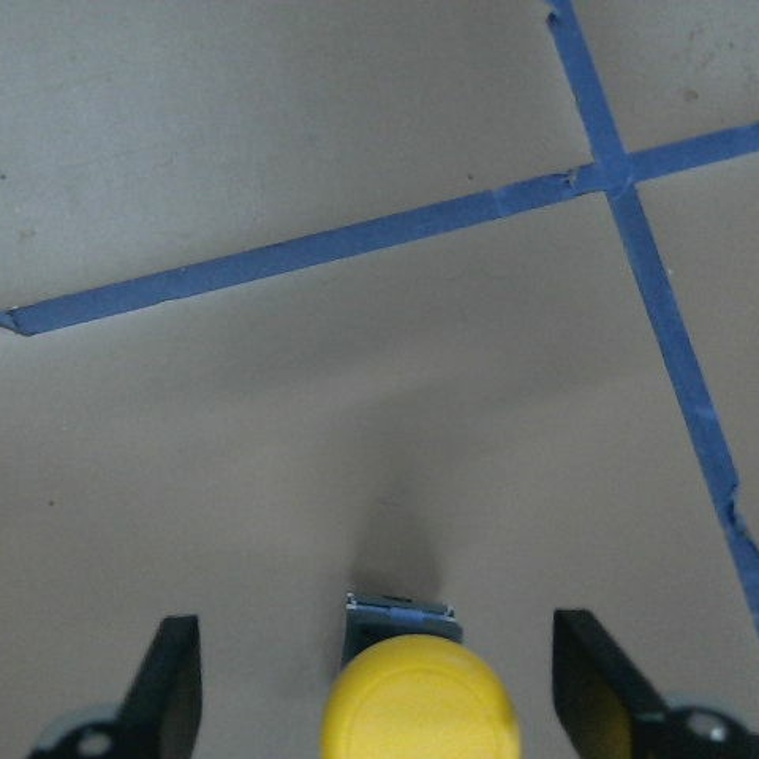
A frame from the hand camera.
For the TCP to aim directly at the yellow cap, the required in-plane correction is 0.8 cm to the right and 0.4 cm down.
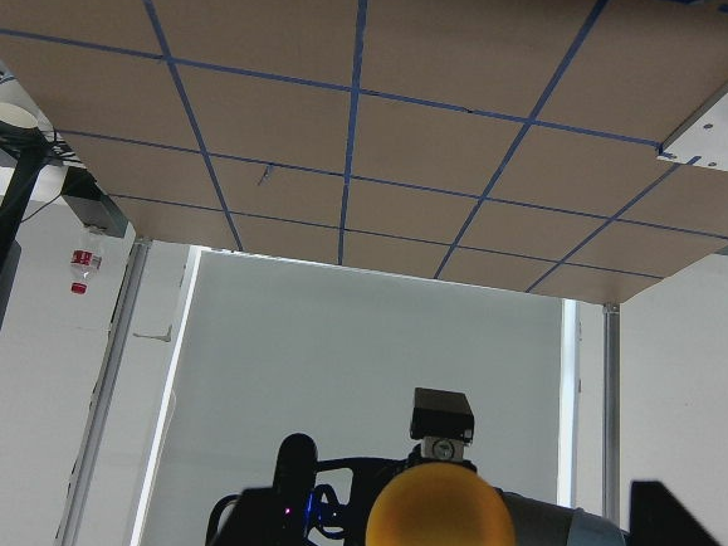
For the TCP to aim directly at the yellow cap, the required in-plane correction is 0.2 cm to the left and 1.2 cm down.
